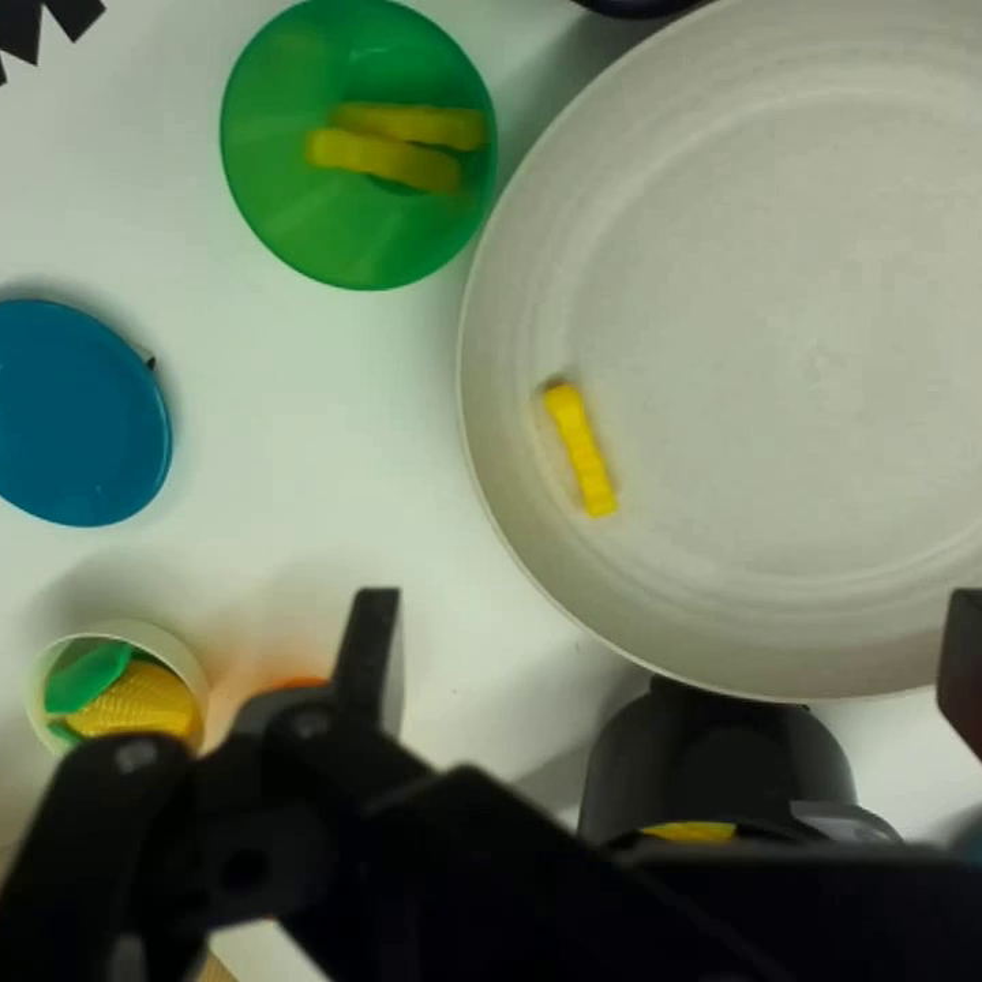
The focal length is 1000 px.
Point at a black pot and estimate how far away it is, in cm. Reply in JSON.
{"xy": [715, 752], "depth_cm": 37.3}
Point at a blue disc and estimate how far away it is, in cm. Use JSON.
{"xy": [60, 415], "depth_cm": 40.0}
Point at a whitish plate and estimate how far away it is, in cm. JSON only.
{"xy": [892, 343], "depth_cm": 34.6}
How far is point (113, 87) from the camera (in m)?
0.352
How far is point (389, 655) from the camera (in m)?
0.135
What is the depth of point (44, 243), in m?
0.380
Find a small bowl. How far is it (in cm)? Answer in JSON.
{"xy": [169, 647], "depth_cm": 42.3}
